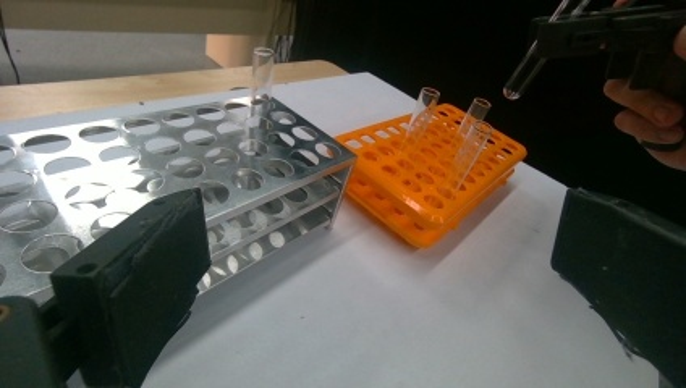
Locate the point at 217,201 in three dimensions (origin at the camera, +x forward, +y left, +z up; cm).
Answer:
(18.1, 6.5, -0.4)

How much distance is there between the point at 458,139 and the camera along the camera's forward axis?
39.0cm

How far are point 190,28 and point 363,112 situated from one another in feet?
4.597

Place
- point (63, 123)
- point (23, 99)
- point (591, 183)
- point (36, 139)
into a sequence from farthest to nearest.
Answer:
point (591, 183)
point (23, 99)
point (63, 123)
point (36, 139)

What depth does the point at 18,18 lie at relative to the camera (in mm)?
1130

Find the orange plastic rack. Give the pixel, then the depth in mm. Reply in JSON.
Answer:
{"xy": [429, 173], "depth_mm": 316}

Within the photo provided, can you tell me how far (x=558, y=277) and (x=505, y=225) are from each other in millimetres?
71

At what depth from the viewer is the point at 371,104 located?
52.8 cm

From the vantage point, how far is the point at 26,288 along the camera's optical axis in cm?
12.2

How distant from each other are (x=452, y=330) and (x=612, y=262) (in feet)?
0.633

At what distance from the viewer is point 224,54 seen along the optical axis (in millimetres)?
2048

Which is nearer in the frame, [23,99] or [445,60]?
[23,99]

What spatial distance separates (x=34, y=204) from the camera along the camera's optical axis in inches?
5.78

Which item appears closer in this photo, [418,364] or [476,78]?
[418,364]

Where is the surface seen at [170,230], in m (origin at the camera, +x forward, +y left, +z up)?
(0.072, 0.035, -0.007)

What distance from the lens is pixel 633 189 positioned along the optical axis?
905 mm

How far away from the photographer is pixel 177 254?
2.95 inches

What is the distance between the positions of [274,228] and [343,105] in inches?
12.17
